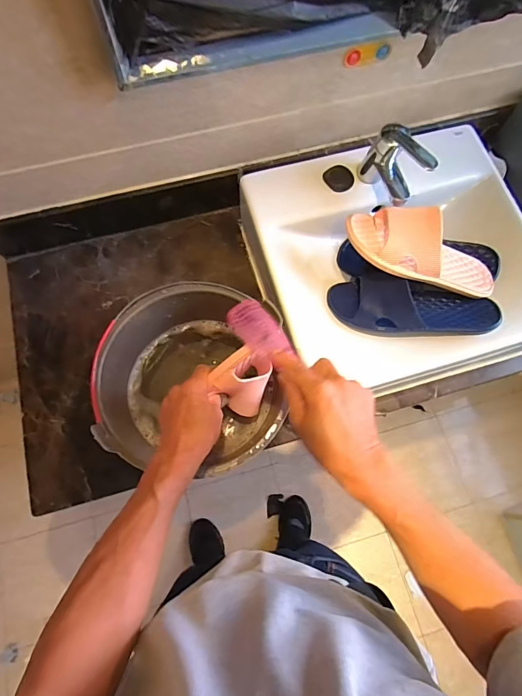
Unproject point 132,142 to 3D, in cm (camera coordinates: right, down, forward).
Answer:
(-20.7, -33.0, 64.6)

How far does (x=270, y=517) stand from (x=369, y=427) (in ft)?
3.317

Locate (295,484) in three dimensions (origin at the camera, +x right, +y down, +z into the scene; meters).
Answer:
(0.117, 0.457, 1.344)

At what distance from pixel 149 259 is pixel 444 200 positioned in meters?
0.569

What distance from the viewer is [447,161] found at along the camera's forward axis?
70.6 centimetres

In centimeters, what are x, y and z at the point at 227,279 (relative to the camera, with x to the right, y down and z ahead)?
(-7.0, -14.1, 82.9)

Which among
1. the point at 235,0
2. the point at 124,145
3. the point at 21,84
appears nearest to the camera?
the point at 235,0

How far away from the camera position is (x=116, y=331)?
23.30 inches

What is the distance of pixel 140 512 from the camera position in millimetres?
411

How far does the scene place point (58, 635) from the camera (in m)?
0.336

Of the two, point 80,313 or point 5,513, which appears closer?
point 80,313

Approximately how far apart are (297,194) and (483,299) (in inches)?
14.32

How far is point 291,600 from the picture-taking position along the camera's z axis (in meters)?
0.366

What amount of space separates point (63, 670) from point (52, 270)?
0.710 metres

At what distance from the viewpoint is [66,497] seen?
690 mm

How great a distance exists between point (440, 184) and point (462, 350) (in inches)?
11.51

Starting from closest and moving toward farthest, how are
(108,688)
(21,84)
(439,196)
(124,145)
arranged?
(108,688)
(21,84)
(124,145)
(439,196)

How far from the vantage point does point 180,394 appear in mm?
496

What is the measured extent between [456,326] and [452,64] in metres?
0.427

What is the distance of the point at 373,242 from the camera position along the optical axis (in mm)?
628

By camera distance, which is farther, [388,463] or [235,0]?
[235,0]

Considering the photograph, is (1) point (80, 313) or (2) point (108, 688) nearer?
(2) point (108, 688)

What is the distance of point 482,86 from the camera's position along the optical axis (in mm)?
700
